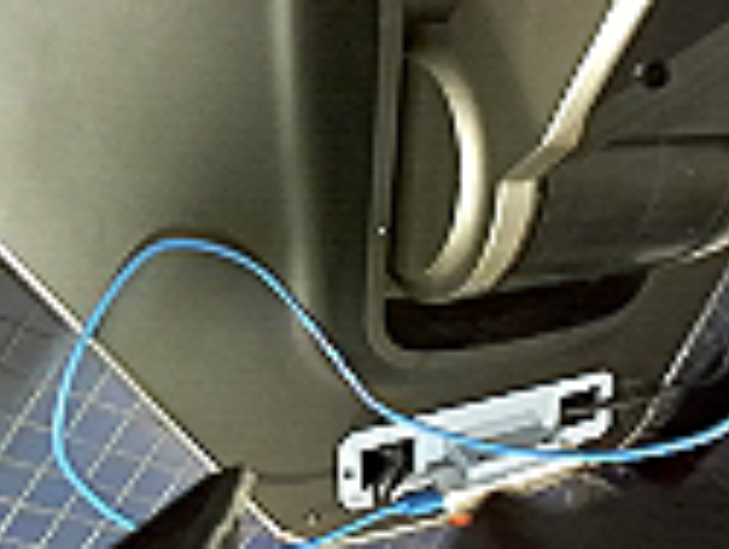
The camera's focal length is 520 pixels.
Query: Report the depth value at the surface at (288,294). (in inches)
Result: Looks like 10.5 inches.
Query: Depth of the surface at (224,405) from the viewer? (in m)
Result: Roughly 0.275 metres from the viewpoint.
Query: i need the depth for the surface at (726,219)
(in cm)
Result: 27.1 centimetres, roughly.
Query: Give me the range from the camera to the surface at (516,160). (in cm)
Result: Roughly 19.8 centimetres from the viewpoint.
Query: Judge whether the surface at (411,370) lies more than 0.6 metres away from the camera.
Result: No
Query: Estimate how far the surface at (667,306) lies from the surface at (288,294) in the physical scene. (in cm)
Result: About 30.1 centimetres, straight-line.
